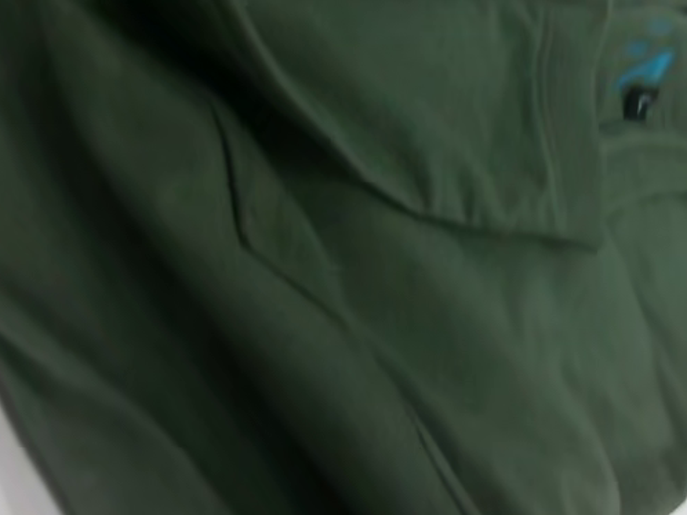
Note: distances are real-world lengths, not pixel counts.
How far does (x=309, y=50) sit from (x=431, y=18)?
0.194 feet

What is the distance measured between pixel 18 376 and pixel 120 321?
0.080 ft

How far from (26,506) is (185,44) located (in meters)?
0.113

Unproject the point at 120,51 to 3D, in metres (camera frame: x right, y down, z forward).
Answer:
(-0.051, -0.047, 0.193)

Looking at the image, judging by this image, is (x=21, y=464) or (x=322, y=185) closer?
(x=21, y=464)

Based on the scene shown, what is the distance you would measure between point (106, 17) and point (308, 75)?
59mm

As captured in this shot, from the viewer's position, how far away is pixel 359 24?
0.831 feet

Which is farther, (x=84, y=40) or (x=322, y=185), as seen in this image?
(x=322, y=185)

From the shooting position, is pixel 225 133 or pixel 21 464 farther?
pixel 225 133

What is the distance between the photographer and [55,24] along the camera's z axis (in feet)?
0.602

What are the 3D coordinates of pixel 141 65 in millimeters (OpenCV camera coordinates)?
(-47, -45, 196)

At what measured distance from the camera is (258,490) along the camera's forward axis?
0.648 feet

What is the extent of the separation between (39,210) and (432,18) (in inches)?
5.98

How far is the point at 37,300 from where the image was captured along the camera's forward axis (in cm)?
17.2

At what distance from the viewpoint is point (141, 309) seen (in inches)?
7.35

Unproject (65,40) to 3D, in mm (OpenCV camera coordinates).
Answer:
(-61, -48, 184)

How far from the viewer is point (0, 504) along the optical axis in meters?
0.162

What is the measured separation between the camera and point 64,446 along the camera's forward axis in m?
0.171

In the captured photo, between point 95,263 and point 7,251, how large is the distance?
0.019m

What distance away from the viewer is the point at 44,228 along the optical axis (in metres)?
0.176

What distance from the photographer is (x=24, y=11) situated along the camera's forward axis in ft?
0.594
